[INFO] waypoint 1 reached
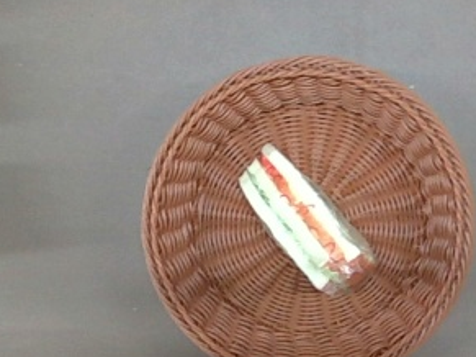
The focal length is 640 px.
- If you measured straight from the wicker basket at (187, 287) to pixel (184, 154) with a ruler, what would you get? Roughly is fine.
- Roughly 12 cm
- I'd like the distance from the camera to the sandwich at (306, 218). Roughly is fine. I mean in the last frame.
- Roughly 51 cm
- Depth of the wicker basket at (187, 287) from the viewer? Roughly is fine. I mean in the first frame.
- Roughly 59 cm
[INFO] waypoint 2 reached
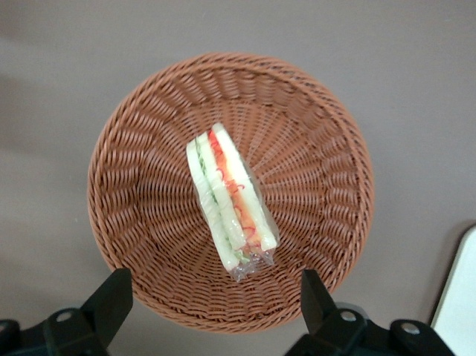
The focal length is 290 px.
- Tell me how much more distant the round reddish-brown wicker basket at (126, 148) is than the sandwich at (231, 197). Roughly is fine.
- Roughly 6 cm
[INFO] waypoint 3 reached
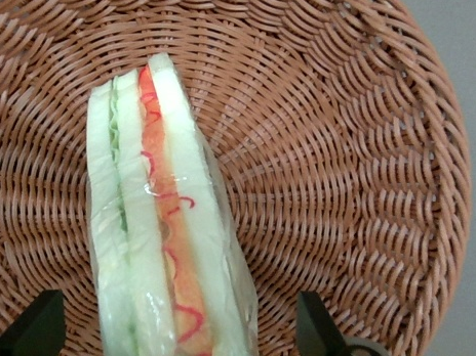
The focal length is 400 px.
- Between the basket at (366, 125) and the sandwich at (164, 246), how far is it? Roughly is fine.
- Roughly 14 cm
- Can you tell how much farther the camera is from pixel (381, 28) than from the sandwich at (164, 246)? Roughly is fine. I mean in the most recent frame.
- Roughly 4 cm
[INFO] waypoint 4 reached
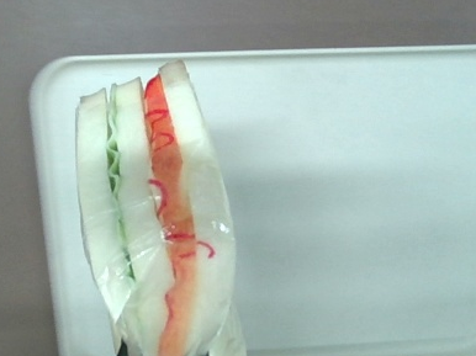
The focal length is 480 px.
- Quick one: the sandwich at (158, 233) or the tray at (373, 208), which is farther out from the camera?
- The tray
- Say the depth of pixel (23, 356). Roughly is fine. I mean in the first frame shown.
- Roughly 65 cm
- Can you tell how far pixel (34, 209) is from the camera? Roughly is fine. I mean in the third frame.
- Roughly 23 cm
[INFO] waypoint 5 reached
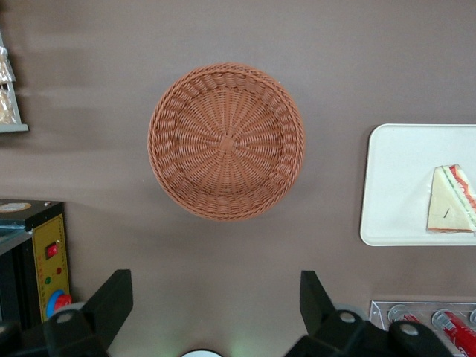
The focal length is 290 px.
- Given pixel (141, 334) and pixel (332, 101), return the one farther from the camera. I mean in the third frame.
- Pixel (332, 101)
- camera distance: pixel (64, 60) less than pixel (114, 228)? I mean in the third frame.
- No
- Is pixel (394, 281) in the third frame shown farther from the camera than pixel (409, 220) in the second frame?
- No
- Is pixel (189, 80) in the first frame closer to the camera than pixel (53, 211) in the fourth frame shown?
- No
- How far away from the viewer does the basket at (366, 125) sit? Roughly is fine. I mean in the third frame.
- Roughly 22 cm
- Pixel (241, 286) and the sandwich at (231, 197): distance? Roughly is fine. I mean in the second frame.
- Roughly 15 cm
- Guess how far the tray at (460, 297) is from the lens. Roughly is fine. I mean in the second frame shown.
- Roughly 37 cm
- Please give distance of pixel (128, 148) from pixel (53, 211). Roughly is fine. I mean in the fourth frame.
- Roughly 21 cm
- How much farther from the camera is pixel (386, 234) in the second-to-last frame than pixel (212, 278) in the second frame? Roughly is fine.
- 5 cm
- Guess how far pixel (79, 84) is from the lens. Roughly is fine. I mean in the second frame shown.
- Roughly 33 cm
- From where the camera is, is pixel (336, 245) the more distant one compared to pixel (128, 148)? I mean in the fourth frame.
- Yes
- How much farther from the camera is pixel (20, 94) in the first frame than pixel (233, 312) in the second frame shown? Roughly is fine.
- 31 cm
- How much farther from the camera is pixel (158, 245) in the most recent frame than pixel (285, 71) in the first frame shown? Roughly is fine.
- 9 cm
